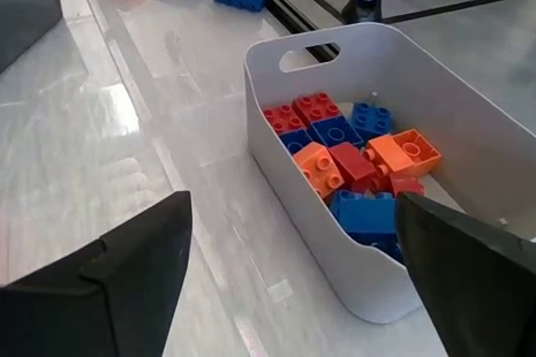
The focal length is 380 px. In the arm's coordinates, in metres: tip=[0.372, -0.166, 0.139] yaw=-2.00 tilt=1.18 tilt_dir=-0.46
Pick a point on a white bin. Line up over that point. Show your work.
White bin: at (531, 191)
Going straight down, the gripper lands: below the picture
Gap right in the picture ~ 0.169 m
Gap up in the picture ~ 0.083 m
Picture right, in the arm's axes = (cos(yaw), sin(yaw)) = (cos(-2.00), sin(-2.00)) = (-0.416, -0.909)
Picture up, in the arm's axes = (-sin(yaw), cos(yaw)) = (0.909, -0.416)
Move = gap right * picture right + gap up * picture up = 0.169 * (-0.416, -0.909) + 0.083 * (0.909, -0.416) = (0.005, -0.188) m
Target = tip + move = (0.372, -0.166) + (0.005, -0.188) = (0.377, -0.354) m
Distance to move = sqrt(0.005**2 + (-0.188)**2) = 0.188 m
Lined up before moving (within 0.02 m)? 0.188 >= 0.02, so no
